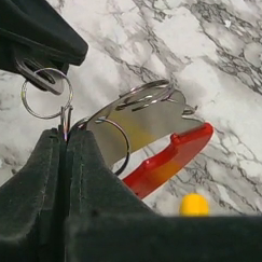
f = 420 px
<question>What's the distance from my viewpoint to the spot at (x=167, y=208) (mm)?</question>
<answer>around 289 millimetres</answer>
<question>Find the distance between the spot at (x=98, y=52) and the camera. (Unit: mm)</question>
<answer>around 345 millimetres</answer>
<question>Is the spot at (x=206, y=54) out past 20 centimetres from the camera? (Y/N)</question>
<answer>Y</answer>
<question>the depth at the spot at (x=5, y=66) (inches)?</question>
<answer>around 6.1 inches</answer>
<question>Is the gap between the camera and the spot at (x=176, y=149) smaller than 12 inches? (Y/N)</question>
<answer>Y</answer>
